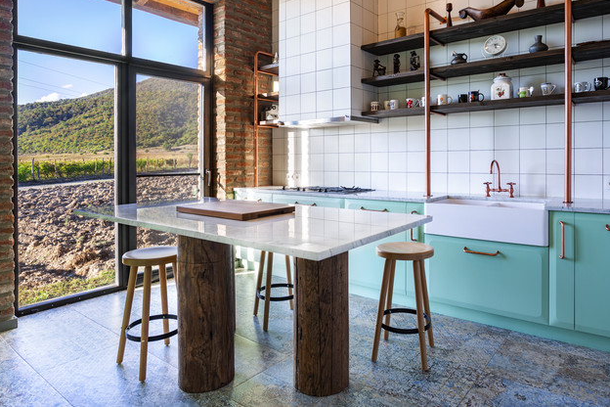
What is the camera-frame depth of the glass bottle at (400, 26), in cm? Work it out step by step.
Opposite edges: (398, 11), (400, 37)
Actual span parallel to the image plane ≈ 25.0 cm
Span in pixels = √((400 − 398)² + (37 − 11)²) = 26 px
Focal length ≈ 400 px
Distance = focal length × actual span ÷ span in pixels = 400 × 25.0 ÷ 26 = 384.6 cm
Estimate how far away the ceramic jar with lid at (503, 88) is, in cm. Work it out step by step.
Opposite edges: (501, 72), (501, 99)
Actual span parallel to the image plane ≈ 21.2 cm
Span in pixels = 99 − 72 = 27 px
Distance = focal length × actual span ÷ span in pixels = 400 × 21.2 ÷ 27 = 314.1 cm
